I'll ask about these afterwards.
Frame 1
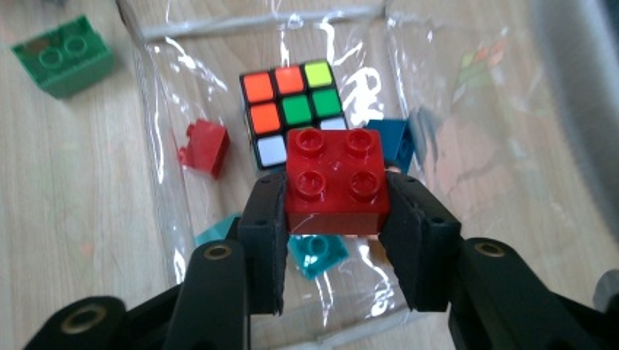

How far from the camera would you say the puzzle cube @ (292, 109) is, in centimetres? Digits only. 17.9
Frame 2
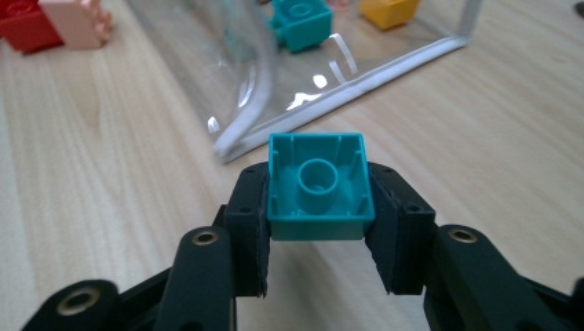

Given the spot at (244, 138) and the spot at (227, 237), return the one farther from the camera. spot at (244, 138)
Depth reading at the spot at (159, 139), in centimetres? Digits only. 16.0
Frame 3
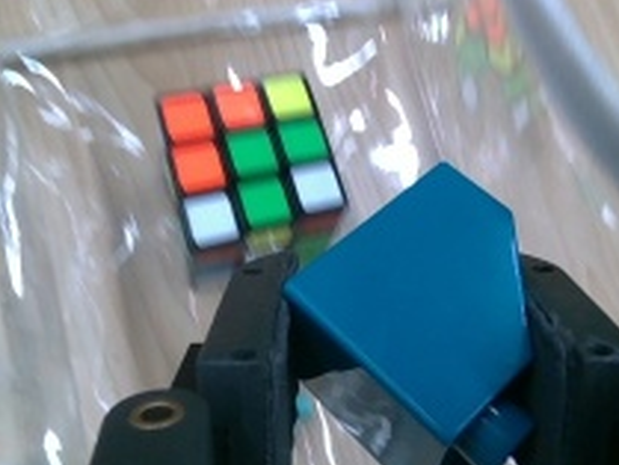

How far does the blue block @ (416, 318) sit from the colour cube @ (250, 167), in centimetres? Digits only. 14.0
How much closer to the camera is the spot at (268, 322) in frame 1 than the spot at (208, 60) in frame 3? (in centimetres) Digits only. 8.6
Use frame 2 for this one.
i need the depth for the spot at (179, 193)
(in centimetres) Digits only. 14.2
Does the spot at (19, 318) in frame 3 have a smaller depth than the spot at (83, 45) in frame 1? No.
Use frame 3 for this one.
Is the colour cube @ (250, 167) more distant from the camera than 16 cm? Yes.
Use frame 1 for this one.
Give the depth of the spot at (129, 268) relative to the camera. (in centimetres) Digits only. 20.5
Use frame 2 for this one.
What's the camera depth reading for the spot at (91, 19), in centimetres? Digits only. 18.6
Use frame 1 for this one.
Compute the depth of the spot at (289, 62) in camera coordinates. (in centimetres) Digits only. 24.8
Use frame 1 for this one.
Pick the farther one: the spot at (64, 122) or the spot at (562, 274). spot at (562, 274)
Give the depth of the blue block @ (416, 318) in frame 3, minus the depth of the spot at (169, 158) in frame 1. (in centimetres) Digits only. -13.4
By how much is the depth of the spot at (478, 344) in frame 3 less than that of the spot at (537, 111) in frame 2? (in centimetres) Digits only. 10.2
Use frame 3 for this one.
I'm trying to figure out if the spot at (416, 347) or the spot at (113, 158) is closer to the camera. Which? spot at (416, 347)
